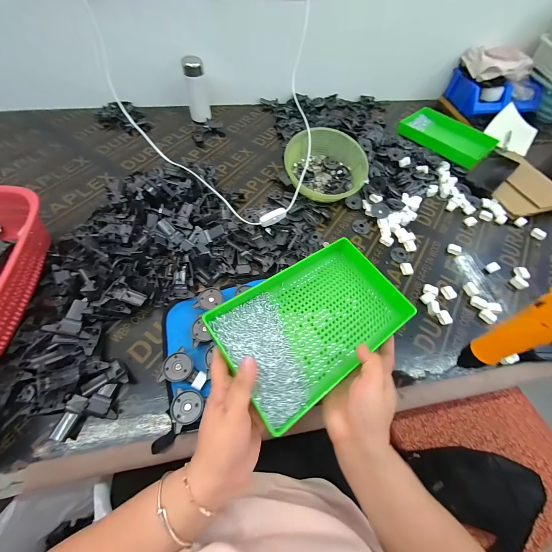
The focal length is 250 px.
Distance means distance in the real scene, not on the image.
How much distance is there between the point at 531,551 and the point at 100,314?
98.2cm

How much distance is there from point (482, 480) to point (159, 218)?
0.881 meters

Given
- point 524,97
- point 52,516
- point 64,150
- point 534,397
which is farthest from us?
point 534,397

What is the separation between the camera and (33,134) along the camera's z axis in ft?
2.330

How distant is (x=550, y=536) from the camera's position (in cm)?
54.6

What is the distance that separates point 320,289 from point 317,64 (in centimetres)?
171.9

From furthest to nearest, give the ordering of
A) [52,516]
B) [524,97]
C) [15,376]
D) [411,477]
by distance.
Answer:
[524,97]
[52,516]
[15,376]
[411,477]

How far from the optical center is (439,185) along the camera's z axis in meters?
0.660

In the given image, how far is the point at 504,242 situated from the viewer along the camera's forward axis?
23.20 inches

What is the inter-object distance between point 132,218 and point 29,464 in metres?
0.403

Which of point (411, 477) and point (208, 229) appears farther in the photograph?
point (208, 229)

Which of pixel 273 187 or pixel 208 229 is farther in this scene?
pixel 273 187

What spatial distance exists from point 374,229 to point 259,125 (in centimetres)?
49.8

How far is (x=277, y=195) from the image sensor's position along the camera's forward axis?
0.614 metres

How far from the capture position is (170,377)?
379 millimetres

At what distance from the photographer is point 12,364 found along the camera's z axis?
0.376 metres

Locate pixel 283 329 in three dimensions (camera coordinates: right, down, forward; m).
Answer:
(0.010, 0.068, 0.323)

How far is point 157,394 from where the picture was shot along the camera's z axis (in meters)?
0.387

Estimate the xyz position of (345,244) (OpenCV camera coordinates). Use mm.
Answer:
(108, -49, 392)

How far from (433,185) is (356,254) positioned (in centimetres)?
44.9

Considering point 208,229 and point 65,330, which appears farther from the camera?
point 208,229

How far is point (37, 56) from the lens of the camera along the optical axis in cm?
85.4

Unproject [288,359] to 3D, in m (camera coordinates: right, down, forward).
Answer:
(0.015, 0.101, 0.304)
